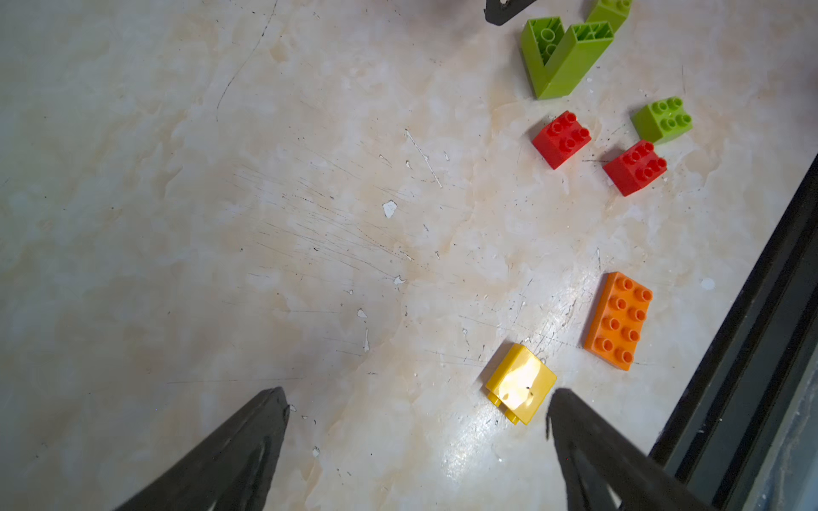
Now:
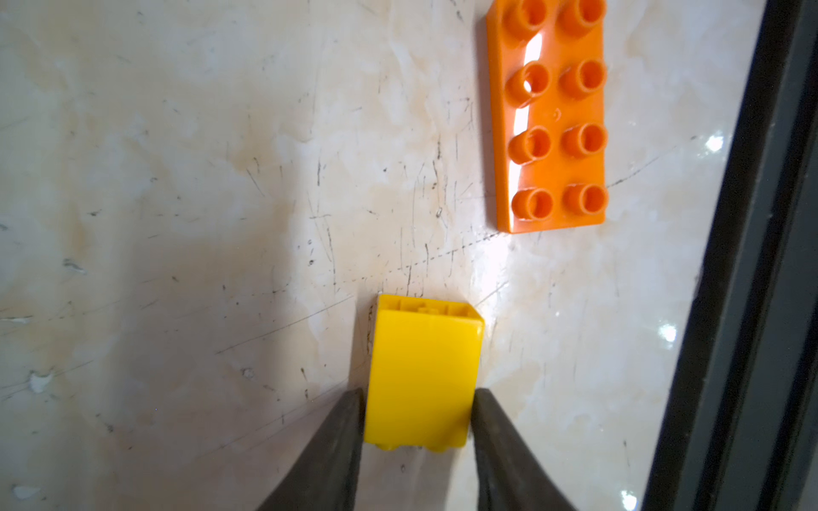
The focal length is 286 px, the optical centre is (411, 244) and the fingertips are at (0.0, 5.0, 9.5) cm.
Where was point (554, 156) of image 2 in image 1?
[618, 332]
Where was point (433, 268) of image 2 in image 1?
[552, 343]
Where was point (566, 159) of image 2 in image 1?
[622, 337]
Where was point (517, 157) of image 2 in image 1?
[604, 324]
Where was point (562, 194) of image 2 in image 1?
[615, 348]
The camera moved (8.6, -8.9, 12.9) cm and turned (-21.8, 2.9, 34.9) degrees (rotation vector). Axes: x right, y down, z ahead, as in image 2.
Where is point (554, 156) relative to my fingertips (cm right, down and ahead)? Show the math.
Match in image 1: (618, 332)
Lens distortion: small, but non-square pixels can throw off triangulation
Estimated depth ≈ 8.5 cm
Right of the camera ≈ 4.2 cm
Down from the camera ≈ -2.4 cm
From the fingertips = (right, down, depth) - fingertips = (4.2, -2.4, 8.5) - (0.0, 5.0, 9.5) = (4.2, -7.4, -1.0) cm
Would closing now pinch that exact spot? no
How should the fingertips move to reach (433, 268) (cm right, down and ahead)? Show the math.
Match in image 1: (552, 343)
Lens distortion: small
Corrected for the turn = (552, 343) rotated by (21.8, -2.9, -34.9) degrees = (533, 145)
Parallax in y = 145 - 268 = -123 px
Pixels from centre = 145 - 244 = -99 px
Depth = (focal length × move down - pixels from centre × move ahead) / parallax = (286 × (-8.9) - (-99) × 12.9) / (-123) = (-2545.4 - (-1277.1)) / (-123) = -1268.3 / (-123) = 10.3 cm
Right of the camera = (x - centre x) × depth / focal length = (433 - 411) × 10.3 / 286 = 0.8 cm
Down from the camera = (y - centre y) × depth / focal length = (268 - 244) × 10.3 / 286 = 0.9 cm
From the fingertips = (right, down, depth) - fingertips = (0.8, 0.9, 10.3) - (0.0, 5.0, 9.5) = (0.8, -4.1, 0.8) cm
Would closing now pinch that exact spot? no
